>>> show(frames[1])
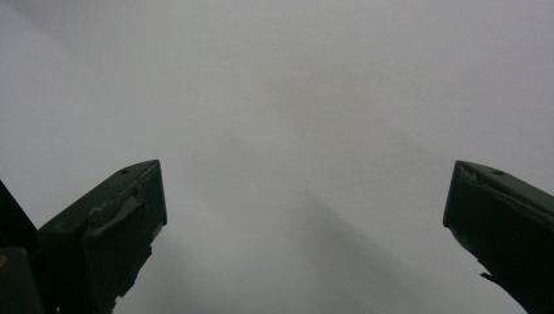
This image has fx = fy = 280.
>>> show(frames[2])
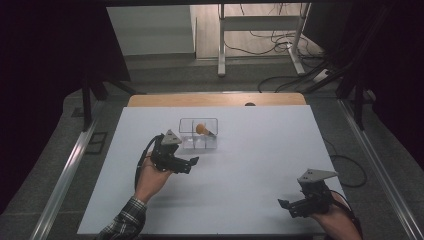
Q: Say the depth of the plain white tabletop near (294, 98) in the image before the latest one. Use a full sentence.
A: Relative to the camera, the plain white tabletop near (294, 98) in the image before the latest one sits at a depth of 0.18 m.
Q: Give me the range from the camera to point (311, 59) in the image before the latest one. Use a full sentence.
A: Point (311, 59) in the image before the latest one is at a depth of 0.19 m.
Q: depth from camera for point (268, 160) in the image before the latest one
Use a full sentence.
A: The depth of point (268, 160) in the image before the latest one is 0.17 m.
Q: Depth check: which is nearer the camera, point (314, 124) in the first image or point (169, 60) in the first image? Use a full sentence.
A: Of point (314, 124) in the first image and point (169, 60) in the first image, the lower depth value goes to point (314, 124) in the first image.
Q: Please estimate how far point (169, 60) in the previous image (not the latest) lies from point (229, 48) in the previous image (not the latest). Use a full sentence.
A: In the real scene, point (169, 60) in the previous image (not the latest) and point (229, 48) in the previous image (not the latest) are separated by 0.04 m, point to point.
